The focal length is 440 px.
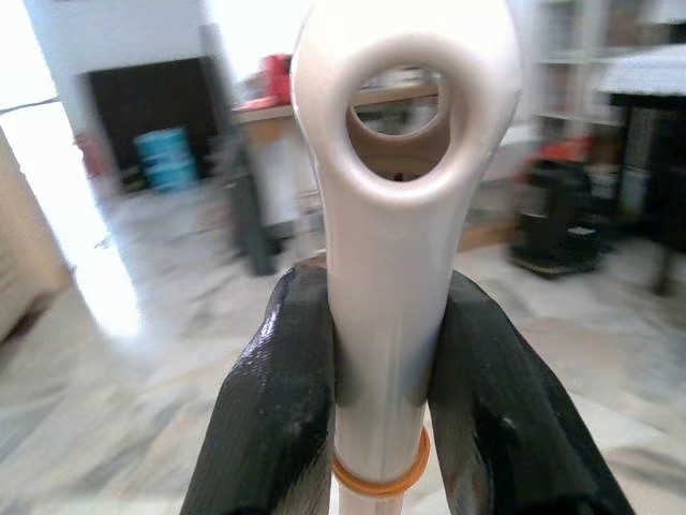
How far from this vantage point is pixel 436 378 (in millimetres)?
78

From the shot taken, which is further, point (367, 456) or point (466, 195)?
point (367, 456)

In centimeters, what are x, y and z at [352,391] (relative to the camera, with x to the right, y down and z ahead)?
(0.1, 2.5, 8.2)

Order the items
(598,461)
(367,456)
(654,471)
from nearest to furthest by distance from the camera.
(598,461) → (367,456) → (654,471)

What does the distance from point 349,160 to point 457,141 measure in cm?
1.5

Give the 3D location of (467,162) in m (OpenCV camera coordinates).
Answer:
(0.016, -0.013, 0.059)

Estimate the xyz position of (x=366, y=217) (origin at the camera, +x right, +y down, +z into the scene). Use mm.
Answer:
(3, -6, 60)

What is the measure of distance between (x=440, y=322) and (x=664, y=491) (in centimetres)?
106.7

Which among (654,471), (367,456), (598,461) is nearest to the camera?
(598,461)

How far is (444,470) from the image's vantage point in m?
0.075

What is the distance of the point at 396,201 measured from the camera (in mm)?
59

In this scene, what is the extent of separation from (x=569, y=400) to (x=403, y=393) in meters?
0.029

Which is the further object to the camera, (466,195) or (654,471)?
(654,471)

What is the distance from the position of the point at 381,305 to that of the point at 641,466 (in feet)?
3.556

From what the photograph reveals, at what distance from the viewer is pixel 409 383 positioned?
80 millimetres

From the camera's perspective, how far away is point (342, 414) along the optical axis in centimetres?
8.8

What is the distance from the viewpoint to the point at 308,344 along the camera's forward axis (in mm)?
66

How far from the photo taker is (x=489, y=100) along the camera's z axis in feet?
0.187

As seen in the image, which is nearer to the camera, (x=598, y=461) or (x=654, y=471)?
(x=598, y=461)

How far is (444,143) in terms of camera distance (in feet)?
0.223

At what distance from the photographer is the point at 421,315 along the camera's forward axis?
7.0 cm
